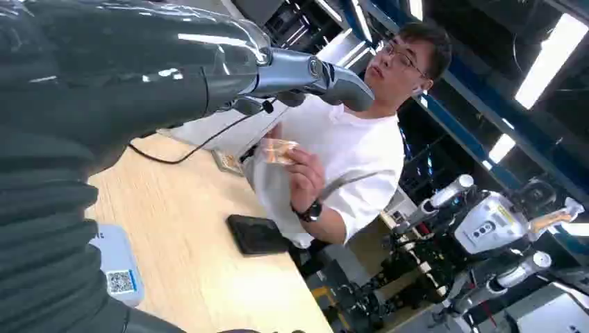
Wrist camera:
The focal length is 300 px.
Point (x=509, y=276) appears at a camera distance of 66.6 inches.
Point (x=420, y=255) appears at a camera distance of 79.4 inches.
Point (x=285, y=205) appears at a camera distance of 29.1 inches.
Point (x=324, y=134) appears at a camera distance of 28.1 inches.
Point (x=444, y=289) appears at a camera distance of 76.0 inches.
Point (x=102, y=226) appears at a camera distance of 11.4 inches.
